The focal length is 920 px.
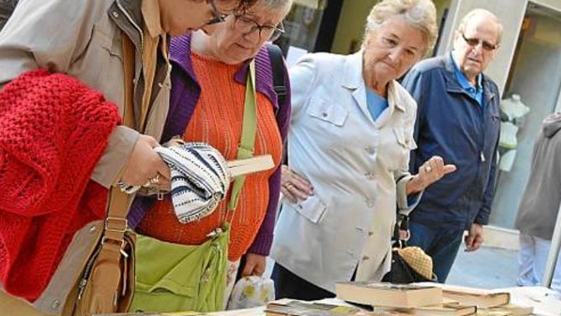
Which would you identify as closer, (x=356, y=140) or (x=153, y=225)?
(x=153, y=225)

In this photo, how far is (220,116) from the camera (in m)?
2.32

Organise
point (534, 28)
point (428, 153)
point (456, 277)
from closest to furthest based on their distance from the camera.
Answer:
point (428, 153)
point (456, 277)
point (534, 28)

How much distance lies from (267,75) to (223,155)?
0.40 meters

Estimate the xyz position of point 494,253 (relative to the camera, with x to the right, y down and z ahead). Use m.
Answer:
(2.35, 1.05, 10.22)

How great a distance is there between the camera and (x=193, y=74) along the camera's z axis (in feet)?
7.51

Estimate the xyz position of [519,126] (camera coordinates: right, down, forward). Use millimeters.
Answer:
(2798, -368, 10903)

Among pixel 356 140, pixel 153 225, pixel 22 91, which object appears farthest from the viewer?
pixel 356 140

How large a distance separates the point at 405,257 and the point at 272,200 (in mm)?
624

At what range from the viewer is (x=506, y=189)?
36.0ft

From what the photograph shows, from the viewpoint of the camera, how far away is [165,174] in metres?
1.79

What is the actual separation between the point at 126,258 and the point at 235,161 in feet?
1.11

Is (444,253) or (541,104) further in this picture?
(541,104)

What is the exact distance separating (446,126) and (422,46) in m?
0.89

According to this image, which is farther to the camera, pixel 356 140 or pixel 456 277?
pixel 456 277

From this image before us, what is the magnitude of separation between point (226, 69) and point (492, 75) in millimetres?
8302

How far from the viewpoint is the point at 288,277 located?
314cm

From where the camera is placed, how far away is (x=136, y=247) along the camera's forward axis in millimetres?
2097

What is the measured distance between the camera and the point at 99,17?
5.85 ft

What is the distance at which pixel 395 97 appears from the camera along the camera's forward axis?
321 cm

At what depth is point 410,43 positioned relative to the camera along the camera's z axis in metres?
3.13

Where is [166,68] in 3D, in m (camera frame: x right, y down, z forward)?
(-0.24, -0.19, 1.98)

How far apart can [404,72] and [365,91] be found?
17cm
